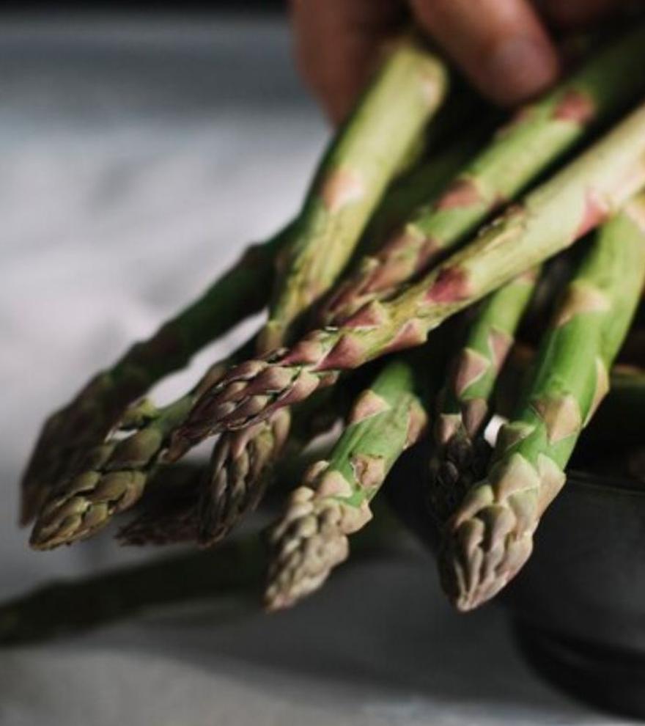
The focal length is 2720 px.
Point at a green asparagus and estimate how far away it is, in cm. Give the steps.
Location: (472, 396)
Edge pixels: (437, 517), (520, 275)
Size in pixels = sqrt((520 - 437)**2 + (517 - 275)**2) = 256 px
True size ~ 4.3 cm
Depth = focal length * true size / size in pixels = 2720 * 4.3 / 256 = 45.7 cm
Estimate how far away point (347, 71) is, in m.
0.600
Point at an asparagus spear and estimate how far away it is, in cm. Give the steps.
Location: (324, 257)
Edge pixels: (203, 543), (415, 45)
Size in pixels = sqrt((415 - 203)**2 + (543 - 45)**2) = 541 px
True size ~ 10.1 cm
Depth = focal length * true size / size in pixels = 2720 * 10.1 / 541 = 50.8 cm
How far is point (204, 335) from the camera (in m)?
0.508
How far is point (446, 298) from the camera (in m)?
0.470
